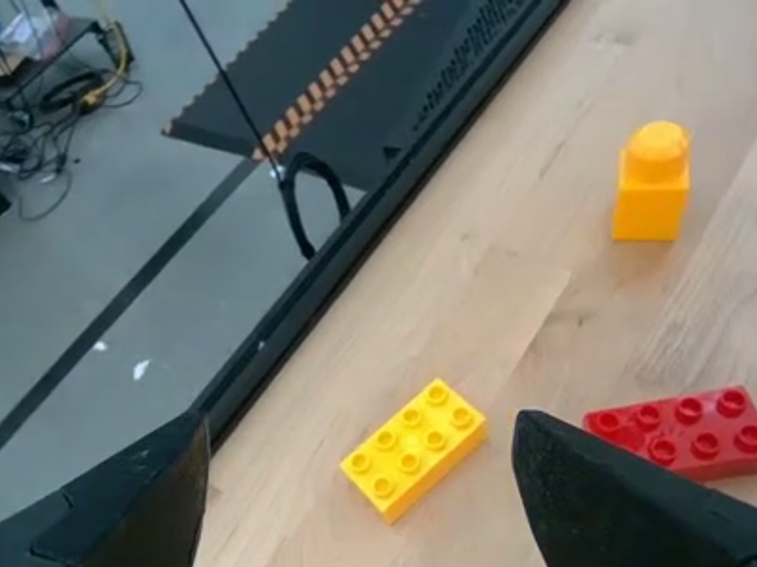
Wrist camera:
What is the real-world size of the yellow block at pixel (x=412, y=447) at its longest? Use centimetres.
6.5 centimetres
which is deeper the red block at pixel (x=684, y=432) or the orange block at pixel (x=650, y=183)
The orange block
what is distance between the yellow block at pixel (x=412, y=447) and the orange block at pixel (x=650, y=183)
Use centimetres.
17.4 centimetres
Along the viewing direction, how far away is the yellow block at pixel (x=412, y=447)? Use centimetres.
27.9 centimetres
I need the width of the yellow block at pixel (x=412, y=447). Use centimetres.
3.7 centimetres
